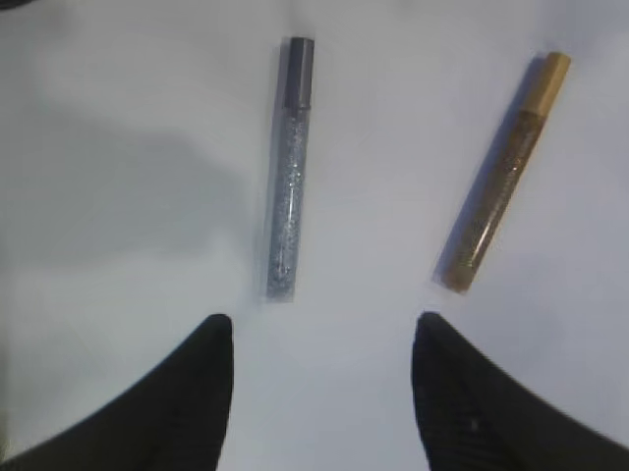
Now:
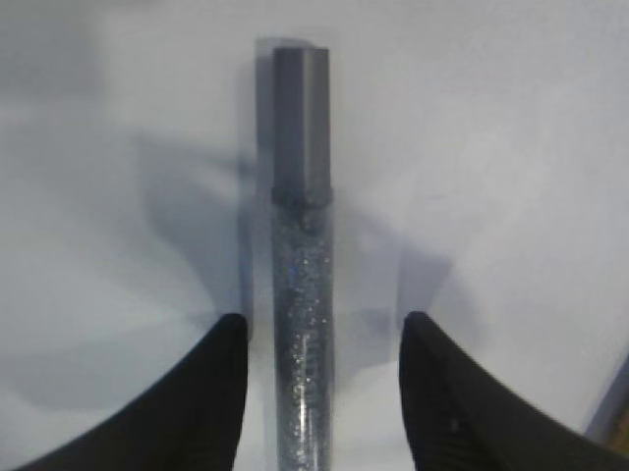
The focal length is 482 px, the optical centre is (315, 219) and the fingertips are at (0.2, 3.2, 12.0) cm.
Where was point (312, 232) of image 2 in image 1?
[300, 120]
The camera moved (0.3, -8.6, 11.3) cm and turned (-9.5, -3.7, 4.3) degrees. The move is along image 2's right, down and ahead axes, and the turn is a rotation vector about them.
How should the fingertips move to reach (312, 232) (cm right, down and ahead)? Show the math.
Match in image 1: (300, 120)
Lens distortion: small
Without the rotation = (300, 120) rotated by (9.5, 3.7, -4.3) degrees = (320, 33)
Parallax in y = 33 − 232 = -199 px
Pixels from centre = 33 − 219 = -186 px
Depth = (focal length × move down − pixels from centre × move ahead) ÷ parallax = (482 × (-8.6) − (-186) × 11.3) ÷ (-199) = (-4145.2 − (-2101.8)) ÷ (-199) = -2043.4 ÷ (-199) = 10.3 cm
Right of the camera = (x − centre x) × depth ÷ focal length = (312 − 315) × 10.3 ÷ 482 = -0.1 cm
Down from the camera = (y − centre y) × depth ÷ focal length = (232 − 219) × 10.3 ÷ 482 = 0.3 cm
From the fingertips = (right, down, depth) − fingertips = (-0.1, 0.3, 10.3) − (0.2, 3.2, 12.0) = (-0.3, -2.9, -1.7) cm
Between the fingers? no
